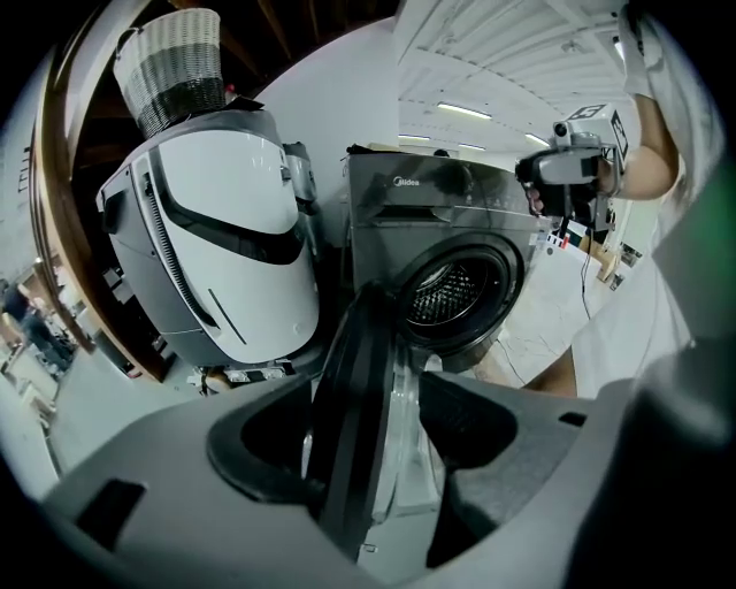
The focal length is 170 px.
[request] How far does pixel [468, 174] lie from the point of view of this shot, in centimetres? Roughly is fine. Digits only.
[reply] 27
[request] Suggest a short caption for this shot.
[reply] Gripper's view of a washer in a workshop
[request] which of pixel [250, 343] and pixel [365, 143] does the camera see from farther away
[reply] pixel [365, 143]
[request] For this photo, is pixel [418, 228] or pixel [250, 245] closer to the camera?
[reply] pixel [418, 228]
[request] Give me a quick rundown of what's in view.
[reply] A fisheye view of an indoor workspace shows a dark grey Midea front-loading washer in the middle, with a bulky white and grey machine carrying a basket to its left. On the right, a person in white has a grey and black device at their hand. Parts of the gripper fill the bottom of the frame.
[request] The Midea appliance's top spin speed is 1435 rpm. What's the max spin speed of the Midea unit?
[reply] Its top spin speed is 1435 rpm.
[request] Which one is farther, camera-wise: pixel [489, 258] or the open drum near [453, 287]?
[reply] open drum near [453, 287]
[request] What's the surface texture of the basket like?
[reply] It has a woven texture, pale towards the top and darker grey lower down.
